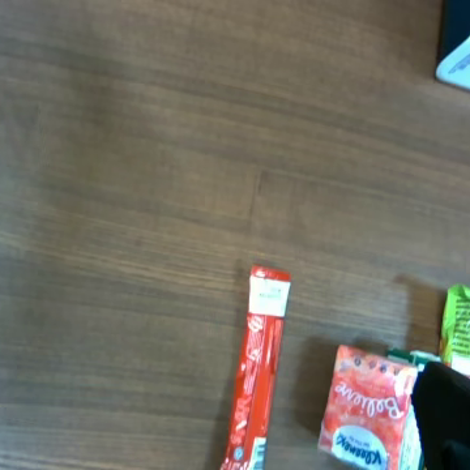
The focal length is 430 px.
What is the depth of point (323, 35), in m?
0.344
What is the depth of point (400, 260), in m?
0.337
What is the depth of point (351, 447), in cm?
27.3
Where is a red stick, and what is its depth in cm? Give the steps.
Position in the image: (259, 372)
Endpoints: (238, 367), (276, 373)
Size in pixels = sqrt((276 - 238)**2 + (373 - 367)**2) = 38 px
Actual size ~ 2.7 cm
Distance = focal length * actual size / size in pixels = 430 * 2.7 / 38 = 30.6 cm
